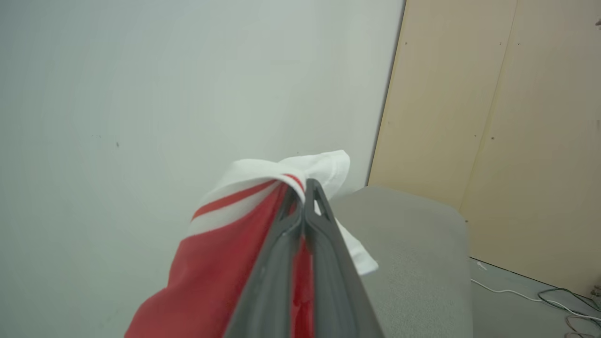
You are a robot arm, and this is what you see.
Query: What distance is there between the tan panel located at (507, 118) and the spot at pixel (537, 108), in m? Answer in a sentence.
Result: The straight-line distance between the tan panel located at (507, 118) and the spot at pixel (537, 108) is 0.128 m.
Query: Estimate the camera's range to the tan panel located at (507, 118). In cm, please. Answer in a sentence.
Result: The tan panel located at (507, 118) sits 112.7 cm from the camera.
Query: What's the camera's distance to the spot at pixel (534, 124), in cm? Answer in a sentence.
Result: The spot at pixel (534, 124) lies at roughly 107.6 cm from the camera.
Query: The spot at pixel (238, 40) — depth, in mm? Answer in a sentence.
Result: Measured from the camera, the spot at pixel (238, 40) is 545 mm away.
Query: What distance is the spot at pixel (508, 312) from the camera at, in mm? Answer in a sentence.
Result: The spot at pixel (508, 312) has a depth from the camera of 938 mm.
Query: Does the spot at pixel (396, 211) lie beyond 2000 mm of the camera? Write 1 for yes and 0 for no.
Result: 0
